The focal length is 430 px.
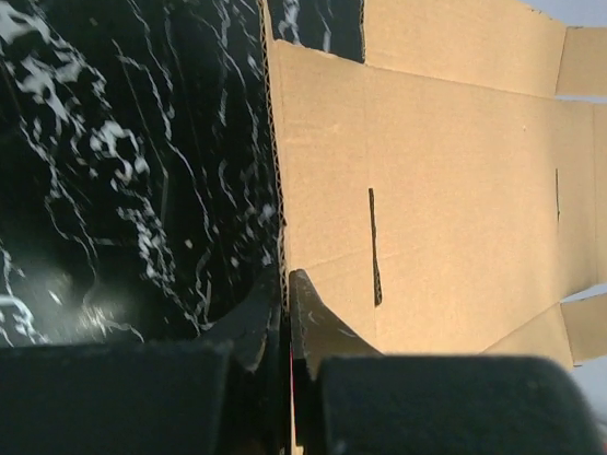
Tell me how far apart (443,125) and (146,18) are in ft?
0.71

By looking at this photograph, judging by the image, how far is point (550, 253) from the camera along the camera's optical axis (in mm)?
371

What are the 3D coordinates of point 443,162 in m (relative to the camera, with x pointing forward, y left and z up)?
(0.256, -0.084, 0.039)

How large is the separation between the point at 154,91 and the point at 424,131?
0.19 m

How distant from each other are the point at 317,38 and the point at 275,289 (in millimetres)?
354

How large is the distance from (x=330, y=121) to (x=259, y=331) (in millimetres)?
128

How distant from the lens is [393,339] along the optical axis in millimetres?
231

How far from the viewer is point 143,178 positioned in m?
0.31

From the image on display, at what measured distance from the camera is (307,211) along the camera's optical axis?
7.03 inches

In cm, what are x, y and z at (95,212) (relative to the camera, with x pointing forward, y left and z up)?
(29.1, 14.4, 1.0)

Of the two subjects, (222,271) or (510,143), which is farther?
(222,271)

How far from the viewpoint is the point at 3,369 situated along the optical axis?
33mm

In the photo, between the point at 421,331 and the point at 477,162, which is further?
the point at 477,162

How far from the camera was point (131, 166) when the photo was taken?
11.94 inches

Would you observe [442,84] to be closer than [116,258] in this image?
Yes

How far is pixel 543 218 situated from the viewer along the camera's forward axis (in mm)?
358

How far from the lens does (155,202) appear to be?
0.32m
